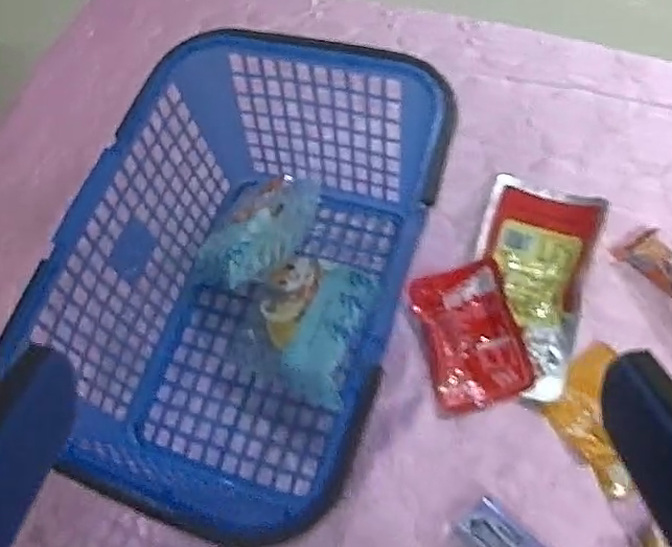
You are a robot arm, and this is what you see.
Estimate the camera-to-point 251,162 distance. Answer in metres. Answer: It's 0.435 metres away.
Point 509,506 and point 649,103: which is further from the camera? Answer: Point 649,103.
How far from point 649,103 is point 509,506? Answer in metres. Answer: Looks like 0.319 metres.
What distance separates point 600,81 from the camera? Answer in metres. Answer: Somewhere near 0.458 metres.
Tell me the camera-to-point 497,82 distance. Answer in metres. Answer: The depth is 0.467 metres.
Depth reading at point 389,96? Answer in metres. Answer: It's 0.342 metres away.
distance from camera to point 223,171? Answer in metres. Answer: Close to 0.425 metres.
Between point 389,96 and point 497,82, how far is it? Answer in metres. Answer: Roughly 0.165 metres in a straight line.
